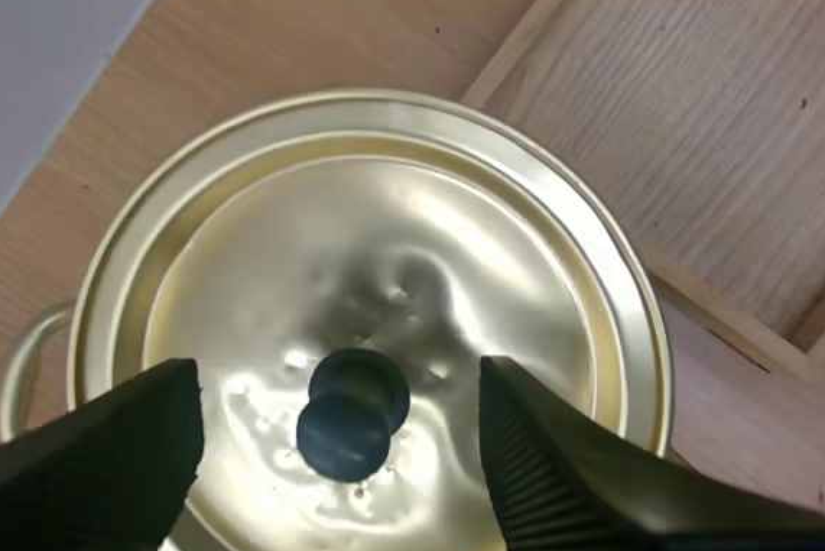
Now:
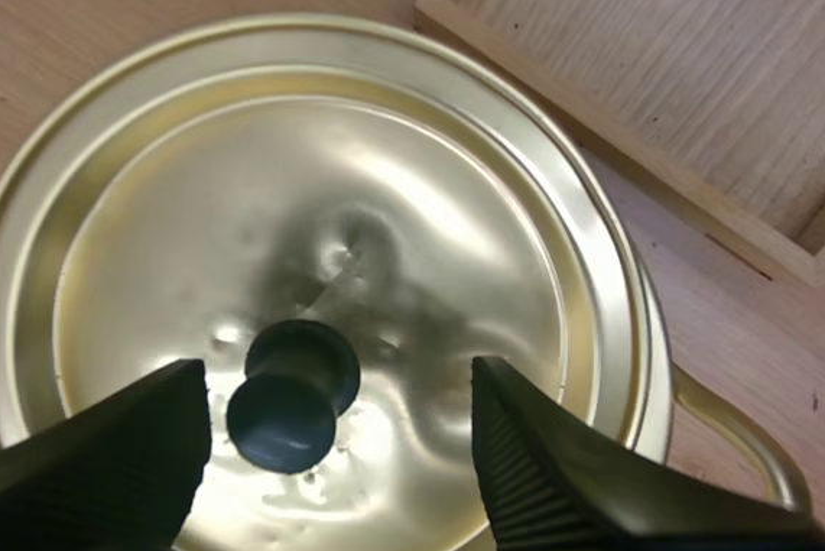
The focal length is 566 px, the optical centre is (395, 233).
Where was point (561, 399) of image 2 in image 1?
hidden
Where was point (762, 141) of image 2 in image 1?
[754, 246]
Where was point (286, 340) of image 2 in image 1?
moved
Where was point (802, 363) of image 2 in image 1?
[804, 455]
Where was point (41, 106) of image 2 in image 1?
[117, 194]
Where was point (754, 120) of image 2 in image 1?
[747, 228]
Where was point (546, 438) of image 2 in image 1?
on the gripper
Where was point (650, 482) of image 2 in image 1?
on the gripper
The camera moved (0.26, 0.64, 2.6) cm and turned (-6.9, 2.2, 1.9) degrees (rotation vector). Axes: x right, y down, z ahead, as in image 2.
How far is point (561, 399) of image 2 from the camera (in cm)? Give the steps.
Match in image 1: hidden, so can't triangulate
Estimated depth: about 14.5 cm
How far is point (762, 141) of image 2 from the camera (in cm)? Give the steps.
Match in image 1: (754, 246)
Lens distortion: small
Without the rotation = (754, 246) rotated by (6.9, -2.2, -1.9) degrees = (725, 167)
Disparity in x = 725 - 762 = -37 px
Pixels from centre = 725 - 395 = 330 px
Depth = (focal length * move right - pixels from centre * move ahead) / disparity = (566 * 0.26 - 330 * 2.6) / (-37) = (147.16 - 858) / (-37) = -710.84 / (-37) = 19.2 cm
